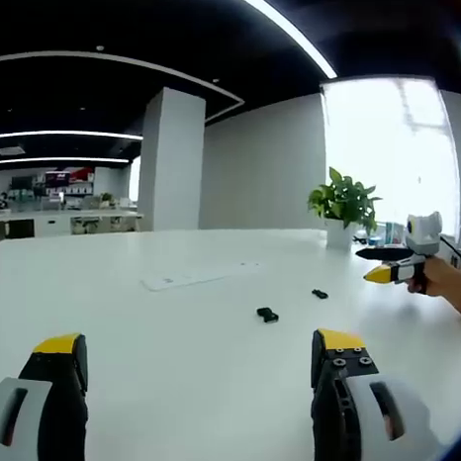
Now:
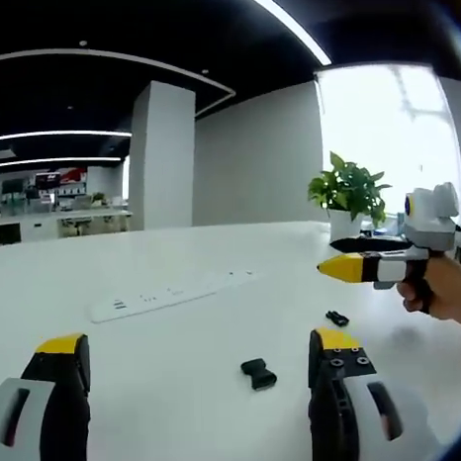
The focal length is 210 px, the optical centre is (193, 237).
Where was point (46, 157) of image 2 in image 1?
[54, 156]
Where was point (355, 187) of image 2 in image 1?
[348, 199]
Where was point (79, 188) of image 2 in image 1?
[86, 188]
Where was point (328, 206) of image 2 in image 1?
[325, 215]
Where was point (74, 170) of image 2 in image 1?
[82, 170]
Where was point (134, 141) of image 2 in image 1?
[145, 145]
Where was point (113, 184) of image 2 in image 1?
[120, 185]
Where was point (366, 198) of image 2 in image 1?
[359, 209]
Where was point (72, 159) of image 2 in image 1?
[81, 159]
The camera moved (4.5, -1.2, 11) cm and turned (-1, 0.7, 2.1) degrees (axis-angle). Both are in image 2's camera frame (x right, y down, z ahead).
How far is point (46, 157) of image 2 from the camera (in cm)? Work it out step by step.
Same point in image 1: (54, 156)
Lens distortion: too large to triangulate
Depth ~ 395.2 cm
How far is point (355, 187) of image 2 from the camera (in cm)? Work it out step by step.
Same point in image 1: (348, 199)
Lens distortion: too large to triangulate
Depth ~ 57.2 cm
